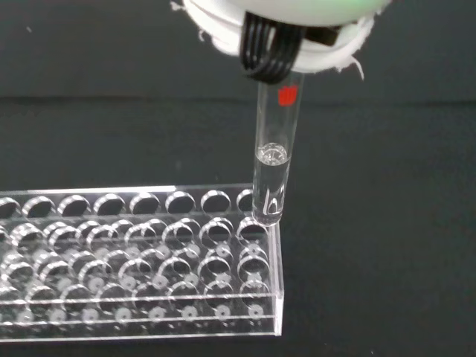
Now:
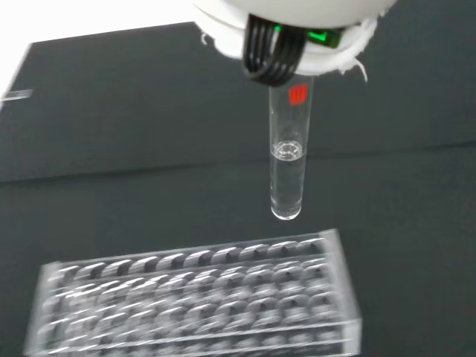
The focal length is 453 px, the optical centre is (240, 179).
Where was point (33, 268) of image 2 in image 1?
out of view
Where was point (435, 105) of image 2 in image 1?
[414, 60]
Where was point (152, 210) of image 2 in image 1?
[72, 146]
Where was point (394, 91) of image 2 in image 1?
[371, 40]
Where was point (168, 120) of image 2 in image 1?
[108, 47]
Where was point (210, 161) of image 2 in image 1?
[151, 97]
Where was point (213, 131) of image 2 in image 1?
[159, 64]
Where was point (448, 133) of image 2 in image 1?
[425, 91]
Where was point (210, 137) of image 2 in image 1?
[155, 70]
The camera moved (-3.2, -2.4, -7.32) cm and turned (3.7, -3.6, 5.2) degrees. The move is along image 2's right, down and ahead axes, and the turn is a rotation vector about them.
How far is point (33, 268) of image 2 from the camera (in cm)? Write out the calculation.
In image 1: out of view, so can't triangulate
Depth ≈ 48.4 cm
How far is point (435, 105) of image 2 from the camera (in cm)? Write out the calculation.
In image 1: (414, 60)
Lens distortion: small
Corrected for the turn = (414, 60) rotated by (-3.7, 3.6, -5.2) degrees = (434, 72)
Parallax in y = 72 − 105 = -33 px
Pixels from centre = 72 − 179 = -107 px
Depth = (focal length × move down − pixels from centre × move ahead) / parallax = (453 × (-2.4) − (-107) × (-7.32)) / (-33) = (-1087.2 − 783.24) / (-33) = -1870.44 / (-33) = 56.7 cm
